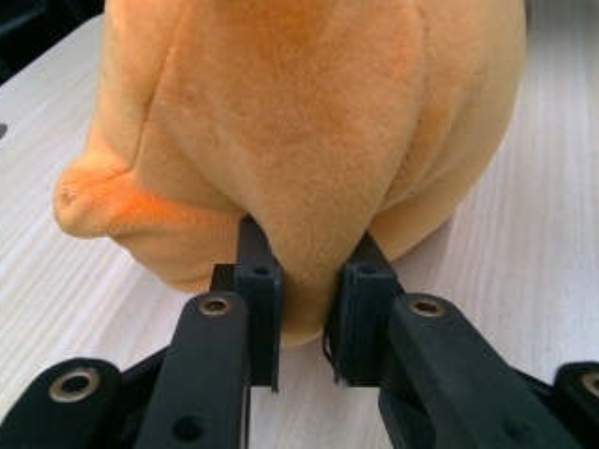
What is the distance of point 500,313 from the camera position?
13.4cm

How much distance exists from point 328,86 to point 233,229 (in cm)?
4.2

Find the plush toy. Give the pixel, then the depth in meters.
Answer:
(307, 131), 0.073 meters

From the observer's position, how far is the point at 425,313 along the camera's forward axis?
0.072 metres

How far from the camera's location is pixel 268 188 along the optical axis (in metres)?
0.078

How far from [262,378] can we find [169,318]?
9.0 centimetres

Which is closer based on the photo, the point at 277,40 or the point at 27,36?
the point at 277,40

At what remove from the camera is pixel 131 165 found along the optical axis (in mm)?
89

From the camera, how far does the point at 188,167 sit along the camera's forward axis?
0.281 feet

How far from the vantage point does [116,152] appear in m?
0.088

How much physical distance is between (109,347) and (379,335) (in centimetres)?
12.1

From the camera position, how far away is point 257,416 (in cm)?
12.7

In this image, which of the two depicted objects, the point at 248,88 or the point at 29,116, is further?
the point at 29,116

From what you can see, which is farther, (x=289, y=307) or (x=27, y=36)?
(x=27, y=36)

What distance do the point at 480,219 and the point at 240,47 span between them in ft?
0.400

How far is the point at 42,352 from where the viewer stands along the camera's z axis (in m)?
0.160

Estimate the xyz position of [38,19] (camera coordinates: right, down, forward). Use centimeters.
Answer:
(-119.5, -93.9, 174.7)

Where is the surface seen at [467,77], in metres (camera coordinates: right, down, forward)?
(0.030, -0.027, 0.076)
